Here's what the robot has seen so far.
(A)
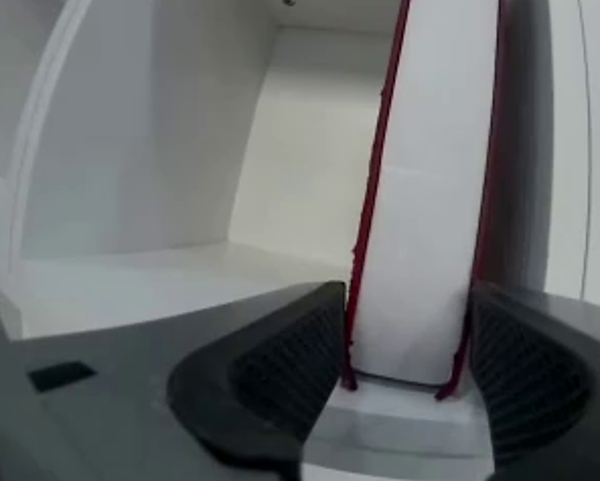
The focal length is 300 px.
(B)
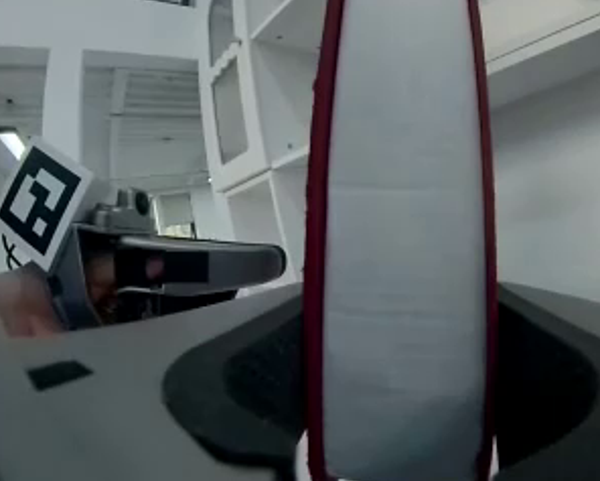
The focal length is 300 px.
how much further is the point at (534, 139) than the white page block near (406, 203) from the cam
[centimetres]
Roughly 36.0 cm.
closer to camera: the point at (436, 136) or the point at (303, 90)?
The point at (436, 136) is the nearer one.
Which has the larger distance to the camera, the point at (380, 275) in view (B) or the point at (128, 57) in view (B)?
The point at (128, 57) in view (B) is the more distant one.
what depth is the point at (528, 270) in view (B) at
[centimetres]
It's roughly 53.6 cm from the lens.
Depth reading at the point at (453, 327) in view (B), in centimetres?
It's about 8.2 cm away.
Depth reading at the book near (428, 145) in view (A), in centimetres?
The depth is 11.0 cm.
